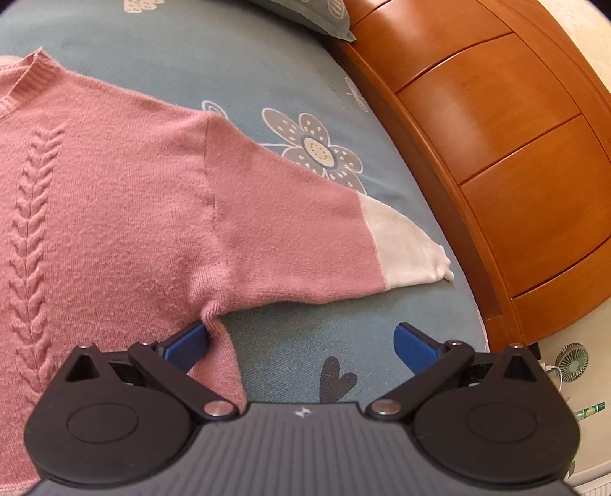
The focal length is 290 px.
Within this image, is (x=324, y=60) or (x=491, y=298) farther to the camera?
(x=324, y=60)

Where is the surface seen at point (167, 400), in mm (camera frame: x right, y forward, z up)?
(-34, 59, -36)

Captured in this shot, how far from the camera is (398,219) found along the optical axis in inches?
13.97

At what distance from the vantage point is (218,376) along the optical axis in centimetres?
12.8

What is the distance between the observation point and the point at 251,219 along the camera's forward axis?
0.619 ft

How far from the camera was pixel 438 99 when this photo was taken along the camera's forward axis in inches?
19.55

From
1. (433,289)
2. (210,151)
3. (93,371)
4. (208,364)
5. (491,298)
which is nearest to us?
(93,371)

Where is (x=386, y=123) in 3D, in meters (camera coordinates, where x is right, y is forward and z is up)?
(0.189, 0.570, 0.302)

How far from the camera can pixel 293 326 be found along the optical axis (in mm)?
186

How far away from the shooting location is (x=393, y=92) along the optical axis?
0.556 metres

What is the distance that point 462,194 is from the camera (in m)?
0.507

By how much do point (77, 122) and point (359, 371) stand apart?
0.898ft

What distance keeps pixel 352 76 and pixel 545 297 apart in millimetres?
666

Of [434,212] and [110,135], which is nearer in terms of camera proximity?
[110,135]

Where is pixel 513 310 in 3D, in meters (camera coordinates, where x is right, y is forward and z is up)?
(0.422, 0.447, -0.105)

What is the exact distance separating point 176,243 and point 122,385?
0.301 ft

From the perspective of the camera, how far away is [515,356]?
0.073m

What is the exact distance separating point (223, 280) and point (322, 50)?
2.294 ft

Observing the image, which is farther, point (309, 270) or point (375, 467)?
point (309, 270)

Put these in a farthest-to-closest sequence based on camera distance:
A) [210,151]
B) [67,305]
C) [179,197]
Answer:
[210,151] → [179,197] → [67,305]

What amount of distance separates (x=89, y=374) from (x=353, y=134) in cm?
45.1

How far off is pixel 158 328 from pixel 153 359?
0.047 m

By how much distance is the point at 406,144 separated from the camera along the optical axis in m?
0.552
